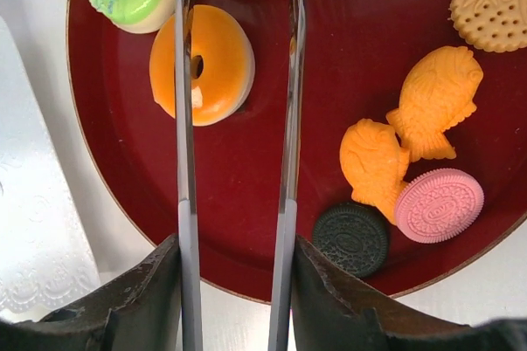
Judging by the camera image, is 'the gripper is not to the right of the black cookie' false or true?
True
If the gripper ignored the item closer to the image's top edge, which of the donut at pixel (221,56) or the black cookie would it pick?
The black cookie
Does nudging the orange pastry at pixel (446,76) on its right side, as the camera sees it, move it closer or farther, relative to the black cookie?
Closer
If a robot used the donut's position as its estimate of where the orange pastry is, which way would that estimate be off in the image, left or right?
Left
